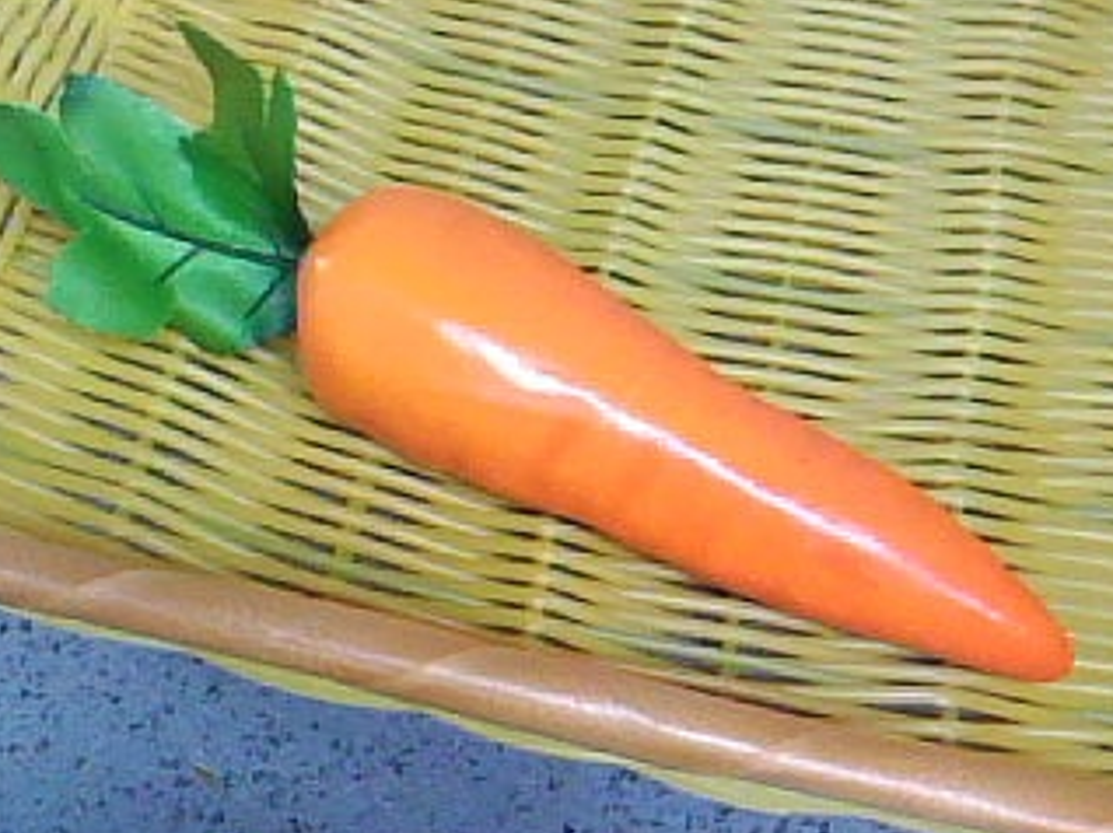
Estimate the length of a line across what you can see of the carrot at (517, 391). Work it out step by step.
Actual size ~ 18.9 cm
Opposite edges: (17, 106), (1017, 677)
Size in the image = sqrt((1017 - 17)**2 + (677 - 106)**2) = 1152 px
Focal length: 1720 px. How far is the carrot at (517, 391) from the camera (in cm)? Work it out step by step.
Distance = focal length * actual size / size in the image = 1720 * 18.9 / 1152 = 28.2 cm
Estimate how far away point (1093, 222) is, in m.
0.342
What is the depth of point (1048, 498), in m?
0.307
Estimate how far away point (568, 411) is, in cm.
27.6
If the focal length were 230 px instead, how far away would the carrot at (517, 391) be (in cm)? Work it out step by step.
Distance = focal length * actual size / size in the image = 230 * 18.9 / 1152 = 3.8 cm
